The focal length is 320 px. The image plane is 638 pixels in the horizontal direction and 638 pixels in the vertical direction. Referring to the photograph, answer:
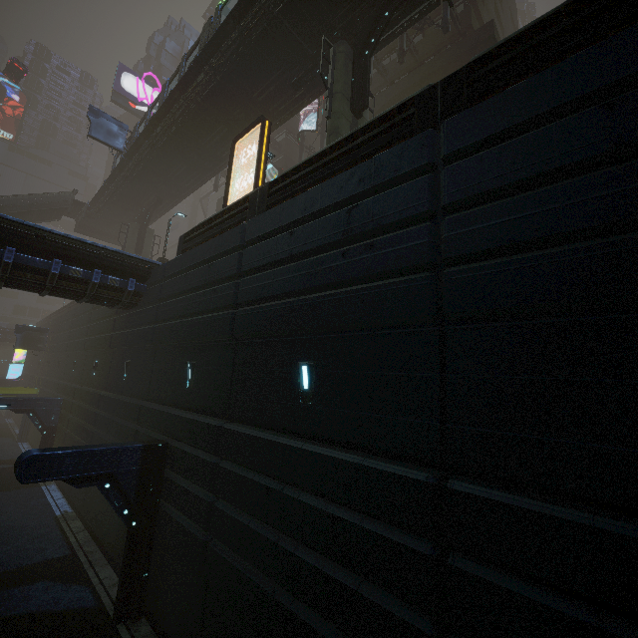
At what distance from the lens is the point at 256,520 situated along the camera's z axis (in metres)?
7.18

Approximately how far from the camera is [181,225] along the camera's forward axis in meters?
55.3

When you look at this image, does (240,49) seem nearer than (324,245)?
No

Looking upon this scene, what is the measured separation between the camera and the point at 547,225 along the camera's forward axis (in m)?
4.26

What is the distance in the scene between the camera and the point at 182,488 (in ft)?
30.5

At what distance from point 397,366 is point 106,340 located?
1819cm

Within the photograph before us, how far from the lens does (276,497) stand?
6.68 m

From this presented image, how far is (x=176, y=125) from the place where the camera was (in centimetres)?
2103

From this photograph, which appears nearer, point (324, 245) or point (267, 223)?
point (324, 245)

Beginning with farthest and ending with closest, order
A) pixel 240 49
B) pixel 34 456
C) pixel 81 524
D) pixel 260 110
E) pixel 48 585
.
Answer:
1. pixel 260 110
2. pixel 240 49
3. pixel 81 524
4. pixel 48 585
5. pixel 34 456

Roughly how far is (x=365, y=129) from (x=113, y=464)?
11422 millimetres

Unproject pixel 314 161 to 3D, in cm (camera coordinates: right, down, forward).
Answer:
(-12, -435, 884)

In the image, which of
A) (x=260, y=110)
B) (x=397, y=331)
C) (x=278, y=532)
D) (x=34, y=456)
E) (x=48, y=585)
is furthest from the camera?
(x=260, y=110)

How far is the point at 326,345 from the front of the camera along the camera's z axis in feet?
22.4

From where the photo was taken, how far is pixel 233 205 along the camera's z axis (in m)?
11.5

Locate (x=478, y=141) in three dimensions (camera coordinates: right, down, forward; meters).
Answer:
(2.59, -2.88, 5.16)

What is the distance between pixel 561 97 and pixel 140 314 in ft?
52.3

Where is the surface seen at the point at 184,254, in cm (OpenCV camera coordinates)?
(-528, -253, 1256)

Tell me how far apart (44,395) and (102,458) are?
26.5 m

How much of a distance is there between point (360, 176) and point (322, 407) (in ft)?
16.2

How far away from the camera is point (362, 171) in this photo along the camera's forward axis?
680 cm

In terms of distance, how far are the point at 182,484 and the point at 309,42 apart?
19481mm
